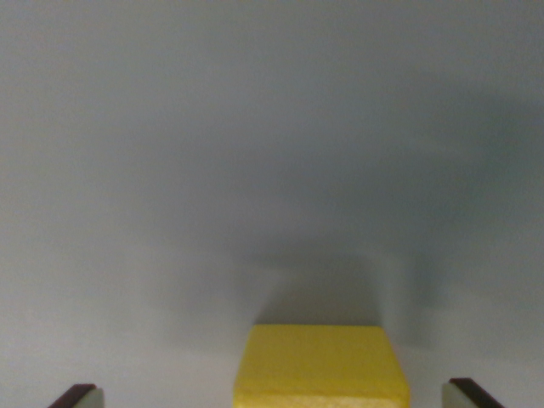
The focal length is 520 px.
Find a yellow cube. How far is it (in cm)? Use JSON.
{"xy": [295, 365], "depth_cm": 13.8}
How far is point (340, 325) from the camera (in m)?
0.17
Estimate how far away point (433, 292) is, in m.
0.17
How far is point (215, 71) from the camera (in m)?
0.16
